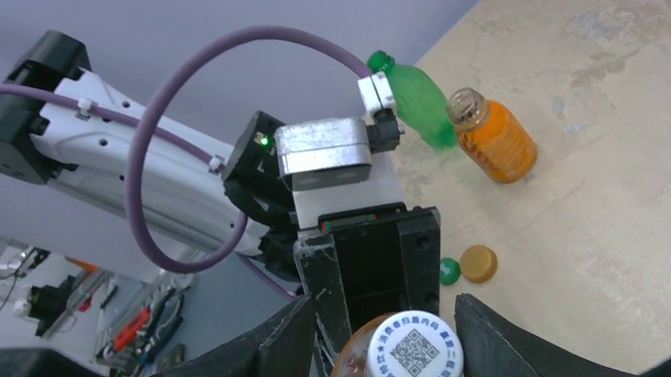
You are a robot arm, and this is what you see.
[request] If the image is covered over from the top downward, is the green bottle at (420, 98) hidden before the green cap at (450, 269)?
[reply] Yes.
[request] Plotting raw top-origin pixel (x, y) centers on a standard y-up chart, which point sits nearer the chart's top, the white cap at (414, 356) or the green bottle at (420, 98)?
[reply] The white cap.
